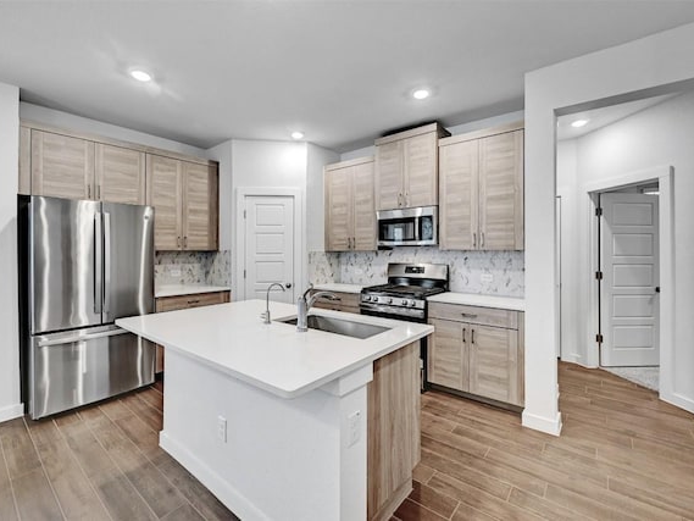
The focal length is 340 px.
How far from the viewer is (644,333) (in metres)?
3.83

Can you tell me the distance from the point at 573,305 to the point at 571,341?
0.44 meters

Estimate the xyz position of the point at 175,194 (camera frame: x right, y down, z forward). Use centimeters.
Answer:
(-203, -78, 404)

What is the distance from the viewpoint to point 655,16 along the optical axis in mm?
1958

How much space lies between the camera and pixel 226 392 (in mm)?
1854

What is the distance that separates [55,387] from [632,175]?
18.5 feet

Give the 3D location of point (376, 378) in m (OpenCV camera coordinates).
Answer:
(0.14, 0.57, 1.61)

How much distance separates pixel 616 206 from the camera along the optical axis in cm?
383

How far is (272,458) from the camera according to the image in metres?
1.61

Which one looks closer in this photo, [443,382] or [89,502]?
[89,502]

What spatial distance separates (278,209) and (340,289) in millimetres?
1296

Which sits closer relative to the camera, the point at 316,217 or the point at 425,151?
the point at 425,151

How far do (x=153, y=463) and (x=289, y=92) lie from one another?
118 inches

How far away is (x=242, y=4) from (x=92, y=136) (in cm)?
241

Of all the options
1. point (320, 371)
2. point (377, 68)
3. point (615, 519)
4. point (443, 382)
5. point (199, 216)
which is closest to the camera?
point (320, 371)

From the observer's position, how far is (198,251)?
4.63m

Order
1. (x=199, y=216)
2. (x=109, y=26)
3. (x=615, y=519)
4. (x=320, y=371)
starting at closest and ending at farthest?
(x=320, y=371) → (x=615, y=519) → (x=109, y=26) → (x=199, y=216)

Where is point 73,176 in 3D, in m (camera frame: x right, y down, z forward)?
(-2.60, -0.80, 3.27)

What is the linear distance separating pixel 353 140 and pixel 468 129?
1398 mm

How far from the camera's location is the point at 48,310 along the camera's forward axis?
282 centimetres

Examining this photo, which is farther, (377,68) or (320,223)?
(320,223)

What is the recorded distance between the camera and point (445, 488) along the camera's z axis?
194 centimetres

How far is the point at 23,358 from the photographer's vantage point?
2.86 m
